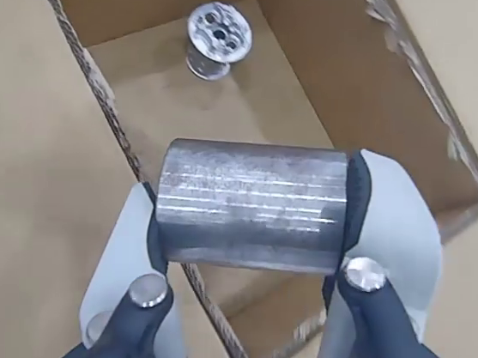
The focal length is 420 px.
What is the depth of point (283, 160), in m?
0.113
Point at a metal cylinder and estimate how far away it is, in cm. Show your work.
Pixel: (232, 203)
Endpoints: (157, 198), (344, 213)
Apparent size = √((344 − 157)² + (213 − 198)²) = 188 px
Actual size ≈ 4.9 cm
Depth = focal length × actual size / apparent size = 420 × 4.9 / 188 = 10.9 cm
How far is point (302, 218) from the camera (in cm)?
10.7
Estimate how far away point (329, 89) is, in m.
0.418
